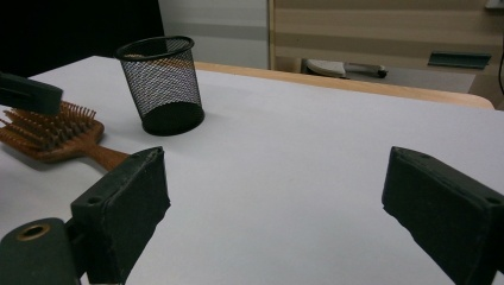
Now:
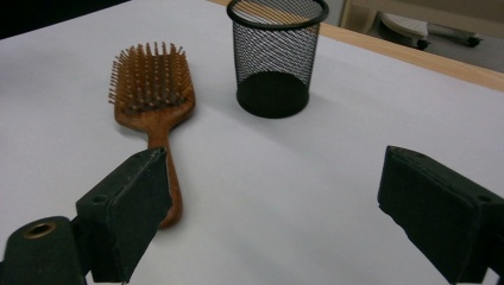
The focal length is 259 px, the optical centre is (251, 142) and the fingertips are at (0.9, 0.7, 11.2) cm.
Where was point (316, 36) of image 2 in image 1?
[193, 62]
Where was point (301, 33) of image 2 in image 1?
[177, 60]
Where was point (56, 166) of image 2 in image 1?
out of view
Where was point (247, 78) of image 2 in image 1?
[149, 112]
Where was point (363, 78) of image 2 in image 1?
[253, 97]
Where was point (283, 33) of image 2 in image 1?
[162, 62]
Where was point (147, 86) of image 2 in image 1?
[53, 125]
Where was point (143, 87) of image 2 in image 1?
[50, 127]
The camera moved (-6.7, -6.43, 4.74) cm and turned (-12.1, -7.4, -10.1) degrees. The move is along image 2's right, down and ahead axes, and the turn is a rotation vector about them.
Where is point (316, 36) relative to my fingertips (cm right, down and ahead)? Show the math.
Same point in image 1: (193, 62)
Lens distortion: small
Corrected for the turn = (193, 62) rotated by (12.1, 7.4, 10.1) degrees = (244, -8)
Disparity in x = 244 − 316 = -72 px
Pixels from centre = 244 − 251 = -7 px
Depth = (focal length × move right − pixels from centre × move ahead) ÷ disparity = (259 × (-6.7) − (-7) × 4.74) ÷ (-72) = (-1735.3 − (-33.18)) ÷ (-72) = -1702.12 ÷ (-72) = 23.6 cm
Right of the camera = (x − centre x) × depth ÷ focal length = (316 − 251) × 23.6 ÷ 259 = 5.9 cm
Down from the camera = (y − centre y) × depth ÷ focal length = (36 − 142) × 23.6 ÷ 259 = -9.7 cm
From the fingertips = (right, down, depth) − fingertips = (5.9, -9.7, 23.6) − (0.9, 0.7, 11.2) = (5.0, -10.4, 12.4) cm
Between the fingers? no
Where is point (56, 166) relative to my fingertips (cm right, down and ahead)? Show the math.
Same point in image 1: out of view, so can't triangulate
Depth by eye ≈ 22.8 cm
Right of the camera ≈ -17.3 cm
Down from the camera ≈ 2.2 cm
From the fingertips = (right, down, depth) − fingertips = (-17.3, 2.2, 22.8) − (0.9, 0.7, 11.2) = (-18.2, 1.5, 11.6) cm
Between the fingers? no
